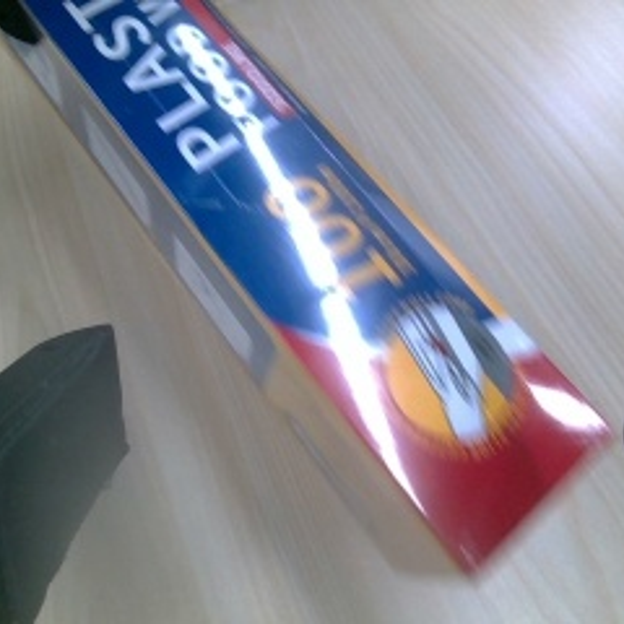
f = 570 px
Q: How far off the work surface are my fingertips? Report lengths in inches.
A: 5.2 inches
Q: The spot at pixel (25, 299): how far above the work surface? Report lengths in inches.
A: 0.0 inches
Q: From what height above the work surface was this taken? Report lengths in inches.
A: 9.2 inches
